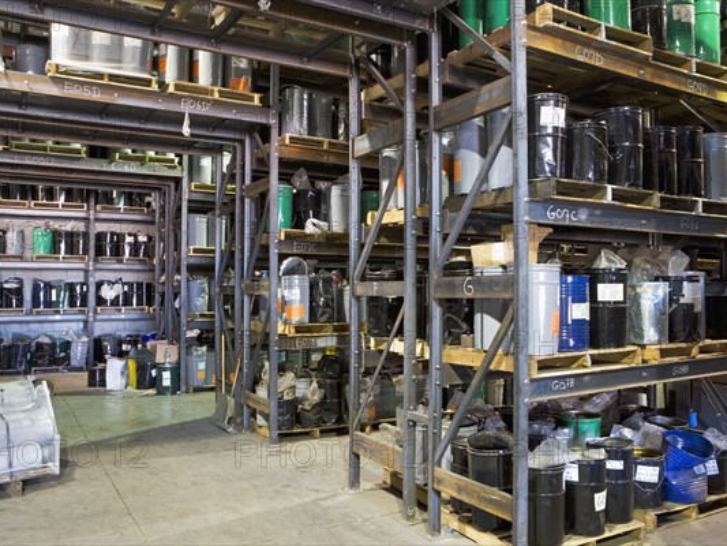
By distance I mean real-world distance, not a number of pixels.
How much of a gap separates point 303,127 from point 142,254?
5.82 m

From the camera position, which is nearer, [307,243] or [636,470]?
[636,470]

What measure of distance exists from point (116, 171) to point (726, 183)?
8.31m

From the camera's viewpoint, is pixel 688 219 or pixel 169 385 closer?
pixel 688 219

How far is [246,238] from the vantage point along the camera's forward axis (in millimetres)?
7491

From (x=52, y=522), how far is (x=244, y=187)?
13.8 feet

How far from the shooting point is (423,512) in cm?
454

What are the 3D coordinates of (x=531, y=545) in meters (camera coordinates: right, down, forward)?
(0.97, 1.57, 3.65)

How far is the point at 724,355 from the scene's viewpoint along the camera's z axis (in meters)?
4.83

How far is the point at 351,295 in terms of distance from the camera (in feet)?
16.5

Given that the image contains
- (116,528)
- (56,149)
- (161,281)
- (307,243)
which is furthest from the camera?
(161,281)

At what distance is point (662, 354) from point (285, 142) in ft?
14.0

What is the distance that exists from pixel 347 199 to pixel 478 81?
2751 millimetres

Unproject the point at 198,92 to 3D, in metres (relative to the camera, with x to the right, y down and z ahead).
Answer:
(-1.75, -1.91, 6.74)

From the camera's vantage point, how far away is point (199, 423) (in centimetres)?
763

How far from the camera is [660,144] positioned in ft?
14.9

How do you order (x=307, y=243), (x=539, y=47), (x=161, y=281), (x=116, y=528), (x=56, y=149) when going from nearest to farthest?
1. (x=539, y=47)
2. (x=116, y=528)
3. (x=307, y=243)
4. (x=56, y=149)
5. (x=161, y=281)

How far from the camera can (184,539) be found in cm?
404

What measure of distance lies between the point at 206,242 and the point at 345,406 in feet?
14.4

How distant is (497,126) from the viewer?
4083 mm

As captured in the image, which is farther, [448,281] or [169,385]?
[169,385]

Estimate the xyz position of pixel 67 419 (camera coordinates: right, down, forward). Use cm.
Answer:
(-364, 180, 784)

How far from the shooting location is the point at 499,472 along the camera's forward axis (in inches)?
153
